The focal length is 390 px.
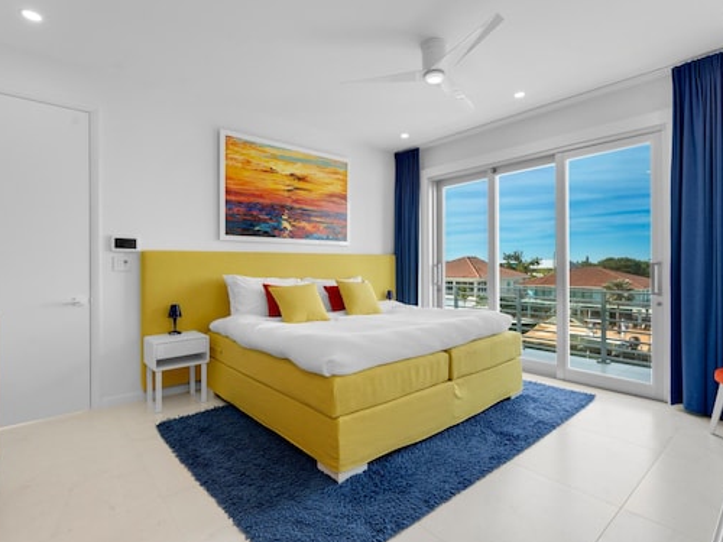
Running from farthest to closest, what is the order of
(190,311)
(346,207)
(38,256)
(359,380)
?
(346,207) > (190,311) > (38,256) > (359,380)

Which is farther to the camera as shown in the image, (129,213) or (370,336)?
(129,213)

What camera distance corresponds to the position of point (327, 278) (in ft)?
14.3

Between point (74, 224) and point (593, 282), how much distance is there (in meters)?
4.41

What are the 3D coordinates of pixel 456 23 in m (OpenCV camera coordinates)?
(0.60, -1.56, 2.39)

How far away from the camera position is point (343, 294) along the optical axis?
3793 mm

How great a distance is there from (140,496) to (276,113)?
3387 mm

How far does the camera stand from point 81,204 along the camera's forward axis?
10.2ft

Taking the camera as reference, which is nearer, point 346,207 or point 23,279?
point 23,279

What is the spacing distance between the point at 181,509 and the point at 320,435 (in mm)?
698

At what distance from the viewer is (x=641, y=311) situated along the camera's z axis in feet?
10.6

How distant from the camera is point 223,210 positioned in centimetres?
375

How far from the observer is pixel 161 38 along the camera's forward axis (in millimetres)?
2702

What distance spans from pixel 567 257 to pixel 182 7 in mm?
3623

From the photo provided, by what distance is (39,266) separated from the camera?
2957 mm

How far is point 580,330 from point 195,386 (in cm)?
362

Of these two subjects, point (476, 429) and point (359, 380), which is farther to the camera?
point (476, 429)

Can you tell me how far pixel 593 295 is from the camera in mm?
3514

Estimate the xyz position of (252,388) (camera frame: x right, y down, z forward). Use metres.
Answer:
(-0.74, 0.80, 2.69)

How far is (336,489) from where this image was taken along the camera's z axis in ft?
6.37

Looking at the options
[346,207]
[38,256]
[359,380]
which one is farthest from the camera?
[346,207]

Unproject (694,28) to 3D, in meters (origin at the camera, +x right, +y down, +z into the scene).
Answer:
(2.17, -1.58, 2.37)

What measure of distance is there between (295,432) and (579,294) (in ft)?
9.57
